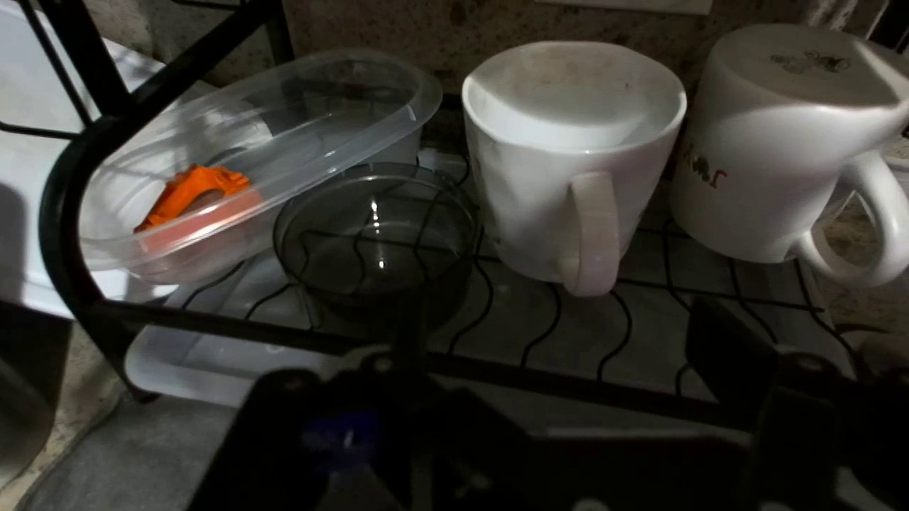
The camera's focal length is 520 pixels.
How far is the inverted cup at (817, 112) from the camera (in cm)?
27.6
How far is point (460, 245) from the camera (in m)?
0.298
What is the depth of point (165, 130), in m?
0.377
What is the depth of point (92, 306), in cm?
25.3
